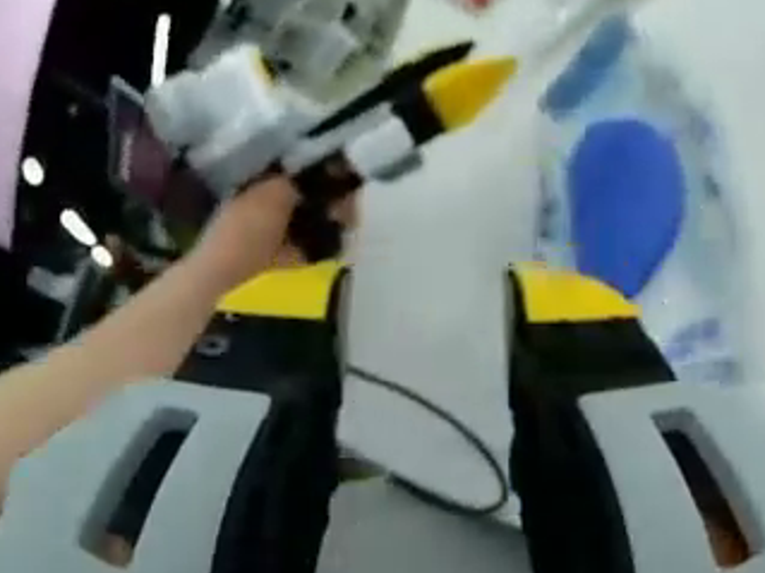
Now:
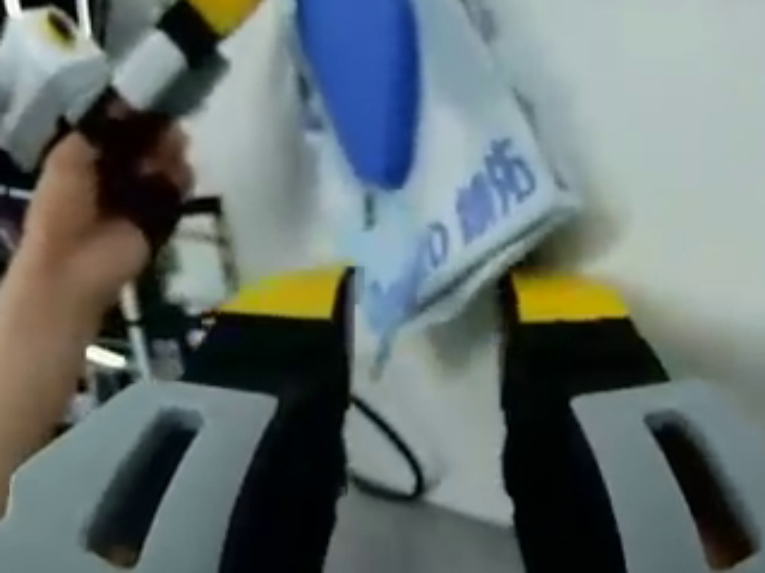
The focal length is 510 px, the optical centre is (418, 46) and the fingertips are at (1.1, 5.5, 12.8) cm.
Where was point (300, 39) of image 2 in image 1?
[573, 178]
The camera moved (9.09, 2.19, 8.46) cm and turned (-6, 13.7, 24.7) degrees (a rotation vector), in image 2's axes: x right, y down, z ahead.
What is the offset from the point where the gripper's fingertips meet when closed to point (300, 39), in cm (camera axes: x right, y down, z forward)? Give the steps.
Same point in image 1: (573, 178)
Lens distortion: too large to triangulate
Depth by eye ≈ 22.8 cm
Right of the camera = (x - centre x) × depth / focal length = (300 - 418) × 22.8 / 510 = -5.3 cm
Down from the camera = (y - centre y) × depth / focal length = (39 - 46) × 22.8 / 510 = -0.3 cm
From the fingertips = (right, down, depth) - fingertips = (-5.3, -0.3, 22.8) - (1.1, 5.5, 12.8) = (-6.4, -5.8, 10.0) cm
Between the fingers? no
